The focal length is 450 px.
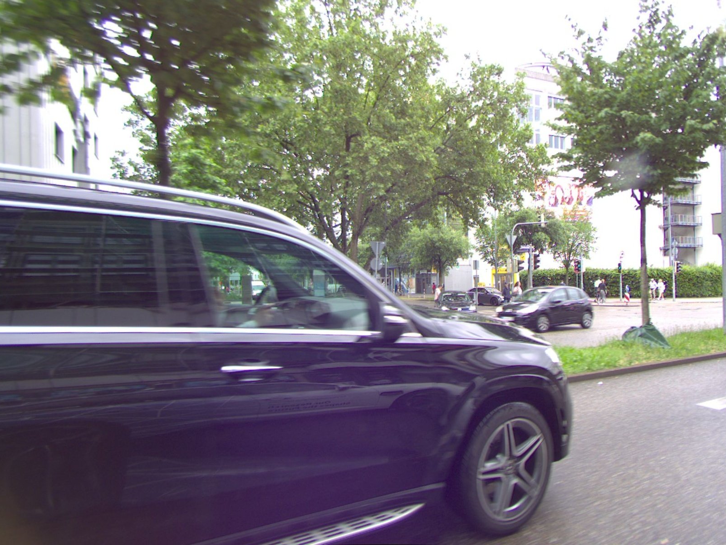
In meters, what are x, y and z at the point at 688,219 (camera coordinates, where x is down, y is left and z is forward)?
(-7.16, -45.36, 60.01)

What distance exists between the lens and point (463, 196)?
27.5 metres

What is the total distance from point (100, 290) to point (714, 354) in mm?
10536

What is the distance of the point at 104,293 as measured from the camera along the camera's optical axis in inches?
64.9

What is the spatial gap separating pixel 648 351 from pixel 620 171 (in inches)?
165

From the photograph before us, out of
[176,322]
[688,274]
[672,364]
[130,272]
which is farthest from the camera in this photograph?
[688,274]

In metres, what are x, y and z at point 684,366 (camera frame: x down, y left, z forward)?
(1.56, -5.60, 7.49)

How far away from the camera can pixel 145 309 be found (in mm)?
1852

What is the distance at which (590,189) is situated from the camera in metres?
9.01

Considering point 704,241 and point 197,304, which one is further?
point 704,241

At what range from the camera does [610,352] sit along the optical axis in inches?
306

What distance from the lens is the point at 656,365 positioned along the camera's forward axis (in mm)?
7472

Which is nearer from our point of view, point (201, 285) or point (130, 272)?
point (130, 272)

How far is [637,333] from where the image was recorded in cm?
904

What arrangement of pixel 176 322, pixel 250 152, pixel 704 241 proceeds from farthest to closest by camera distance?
pixel 704 241 → pixel 250 152 → pixel 176 322

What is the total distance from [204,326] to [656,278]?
4141 cm

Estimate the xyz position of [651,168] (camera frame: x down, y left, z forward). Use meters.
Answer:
(-1.82, -5.23, 7.85)

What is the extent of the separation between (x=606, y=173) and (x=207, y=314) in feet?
31.6

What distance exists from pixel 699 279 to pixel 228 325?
153 feet

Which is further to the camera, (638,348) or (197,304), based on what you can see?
(638,348)

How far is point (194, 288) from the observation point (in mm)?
3038

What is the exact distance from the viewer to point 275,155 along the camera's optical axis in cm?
599

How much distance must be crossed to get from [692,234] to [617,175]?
6623cm
